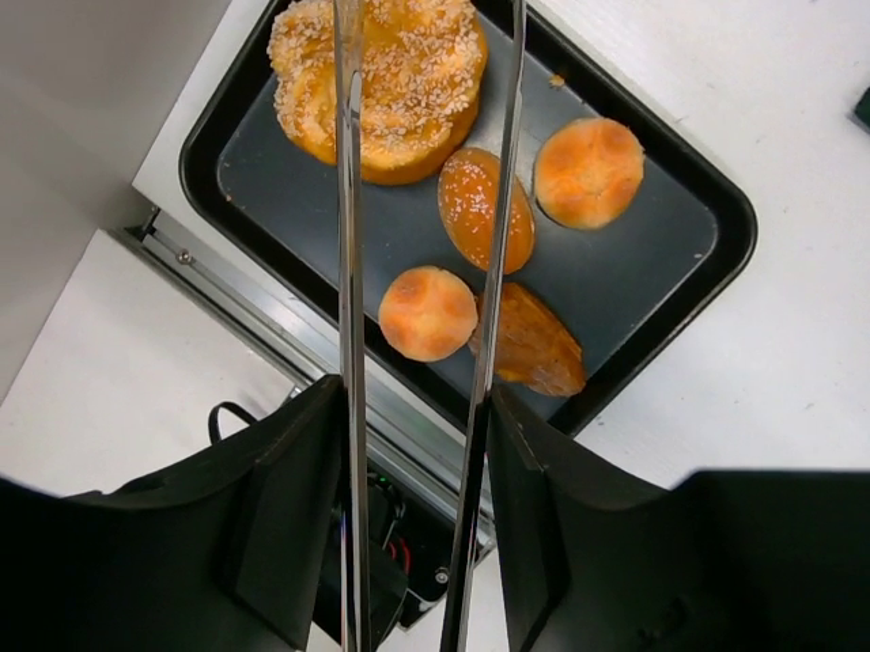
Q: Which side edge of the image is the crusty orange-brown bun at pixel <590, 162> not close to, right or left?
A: left
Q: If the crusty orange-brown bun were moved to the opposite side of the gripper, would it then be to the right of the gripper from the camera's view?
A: no
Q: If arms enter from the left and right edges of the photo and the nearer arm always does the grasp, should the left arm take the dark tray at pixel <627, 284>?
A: no
